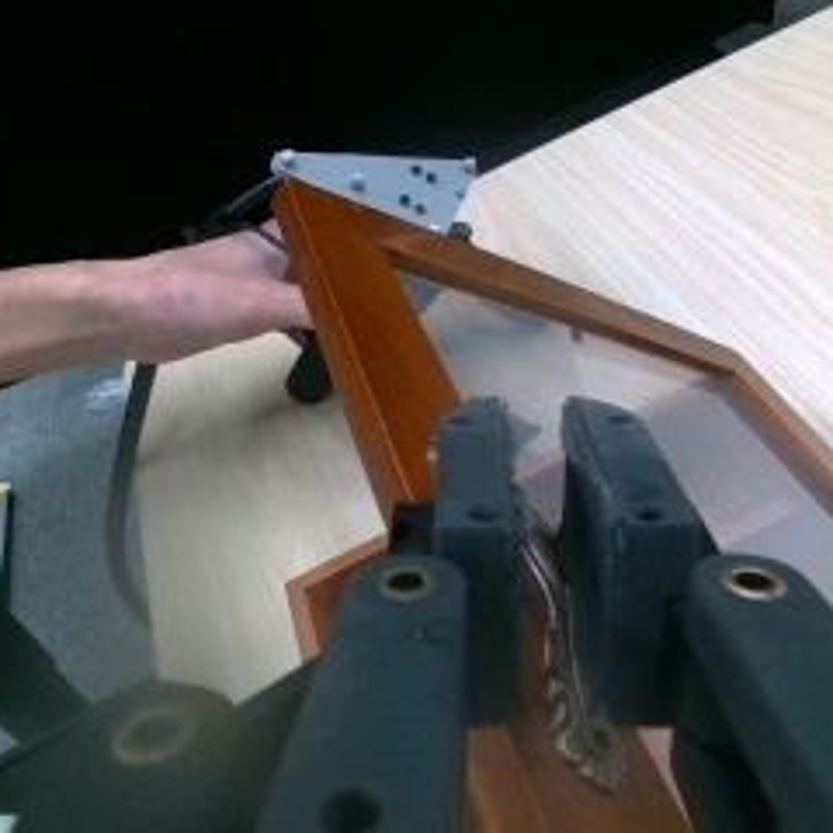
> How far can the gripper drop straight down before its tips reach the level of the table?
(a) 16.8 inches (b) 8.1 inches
(b) 8.1 inches
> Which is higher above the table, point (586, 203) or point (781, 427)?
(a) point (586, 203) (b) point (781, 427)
(b) point (781, 427)
